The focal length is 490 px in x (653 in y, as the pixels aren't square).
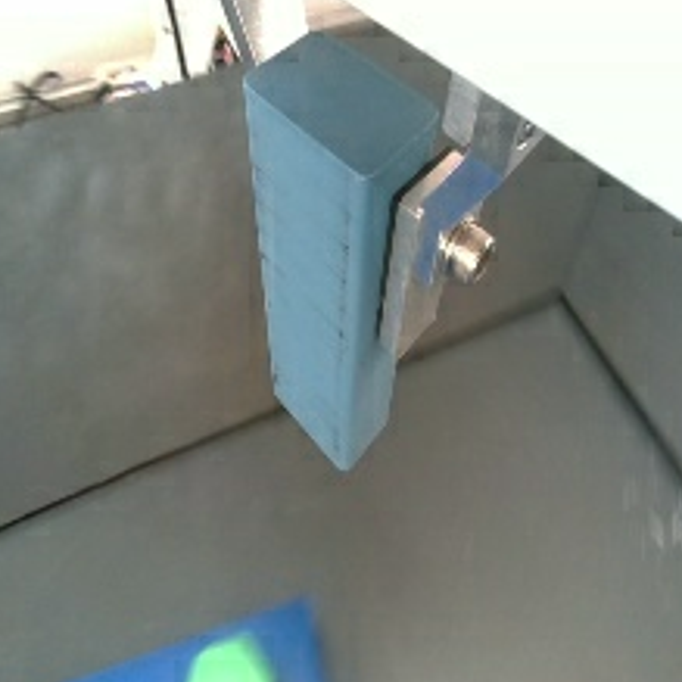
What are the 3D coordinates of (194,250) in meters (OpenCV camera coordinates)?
(-0.114, -0.053, 0.375)

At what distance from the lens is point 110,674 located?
0.871 feet

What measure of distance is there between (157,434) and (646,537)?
37.5 centimetres

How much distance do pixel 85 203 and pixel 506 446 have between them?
354 millimetres

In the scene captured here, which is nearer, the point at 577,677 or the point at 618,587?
the point at 577,677

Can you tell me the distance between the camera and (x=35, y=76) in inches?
27.48

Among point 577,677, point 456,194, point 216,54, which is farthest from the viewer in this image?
point 216,54

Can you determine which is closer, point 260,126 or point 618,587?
point 260,126

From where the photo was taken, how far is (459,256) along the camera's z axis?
11.6 cm

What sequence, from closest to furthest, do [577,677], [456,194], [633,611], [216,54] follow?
[456,194] → [577,677] → [633,611] → [216,54]

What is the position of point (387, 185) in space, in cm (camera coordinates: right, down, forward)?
(1.0, -2.6, 11.2)

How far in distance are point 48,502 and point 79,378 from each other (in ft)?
0.258

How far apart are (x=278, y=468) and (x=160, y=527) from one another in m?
0.096

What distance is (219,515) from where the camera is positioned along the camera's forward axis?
1.203 feet

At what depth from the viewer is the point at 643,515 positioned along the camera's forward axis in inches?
14.69

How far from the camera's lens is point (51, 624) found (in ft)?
1.063

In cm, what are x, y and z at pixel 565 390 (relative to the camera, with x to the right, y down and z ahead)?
(19.3, 3.3, 42.9)

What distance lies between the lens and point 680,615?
13.28 inches

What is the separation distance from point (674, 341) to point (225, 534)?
0.368 meters

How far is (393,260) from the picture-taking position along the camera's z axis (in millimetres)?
125

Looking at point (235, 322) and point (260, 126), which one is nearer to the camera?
point (260, 126)

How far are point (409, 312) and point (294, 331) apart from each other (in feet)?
0.146

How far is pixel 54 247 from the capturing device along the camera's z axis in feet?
1.137
